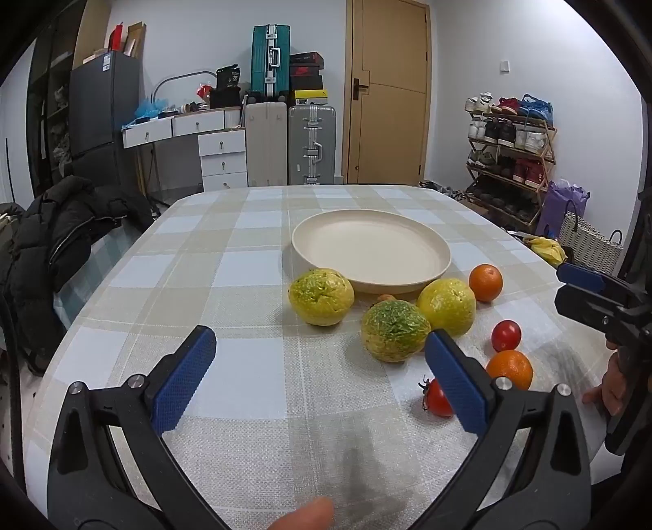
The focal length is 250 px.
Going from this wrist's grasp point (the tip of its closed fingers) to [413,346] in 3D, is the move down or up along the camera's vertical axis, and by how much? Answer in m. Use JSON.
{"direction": "down", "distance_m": 0.036}

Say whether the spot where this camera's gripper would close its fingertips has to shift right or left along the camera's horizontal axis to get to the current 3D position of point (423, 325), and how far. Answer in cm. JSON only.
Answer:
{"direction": "right", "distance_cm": 8.1}

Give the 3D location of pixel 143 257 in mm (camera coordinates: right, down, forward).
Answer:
(-300, 2, 351)

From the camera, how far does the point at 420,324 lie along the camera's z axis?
18.0 centimetres

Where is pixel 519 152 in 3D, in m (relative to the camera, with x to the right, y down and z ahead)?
(1.423, -0.739, 1.246)

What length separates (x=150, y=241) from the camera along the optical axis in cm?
40.4

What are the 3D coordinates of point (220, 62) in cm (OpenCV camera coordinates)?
(-111.7, -217.1, 203.5)

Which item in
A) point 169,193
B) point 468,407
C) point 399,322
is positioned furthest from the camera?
point 169,193

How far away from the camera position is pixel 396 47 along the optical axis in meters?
2.235

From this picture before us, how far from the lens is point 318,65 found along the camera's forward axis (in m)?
2.188

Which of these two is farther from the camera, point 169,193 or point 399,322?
point 169,193

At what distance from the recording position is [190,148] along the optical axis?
7.802ft

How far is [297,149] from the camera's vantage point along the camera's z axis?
247.0 cm

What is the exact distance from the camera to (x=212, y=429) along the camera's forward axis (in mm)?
139

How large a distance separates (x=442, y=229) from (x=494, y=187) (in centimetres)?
185.0

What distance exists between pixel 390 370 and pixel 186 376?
0.571 feet

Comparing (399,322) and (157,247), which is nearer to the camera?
(399,322)

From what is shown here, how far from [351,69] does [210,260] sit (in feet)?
10.086

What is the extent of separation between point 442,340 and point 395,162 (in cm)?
338.9

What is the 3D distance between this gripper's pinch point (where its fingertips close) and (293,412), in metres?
0.090

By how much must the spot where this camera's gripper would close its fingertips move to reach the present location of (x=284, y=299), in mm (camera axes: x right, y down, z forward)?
(-40, 14, 150)

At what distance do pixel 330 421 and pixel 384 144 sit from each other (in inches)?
129.53

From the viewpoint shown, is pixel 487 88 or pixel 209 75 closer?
pixel 487 88

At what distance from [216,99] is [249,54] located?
2.281 feet

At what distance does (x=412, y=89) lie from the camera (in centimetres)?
256.8

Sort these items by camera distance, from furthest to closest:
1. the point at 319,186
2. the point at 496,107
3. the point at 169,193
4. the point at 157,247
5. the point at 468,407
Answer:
the point at 169,193, the point at 496,107, the point at 319,186, the point at 157,247, the point at 468,407

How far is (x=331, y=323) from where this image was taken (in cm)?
22.8
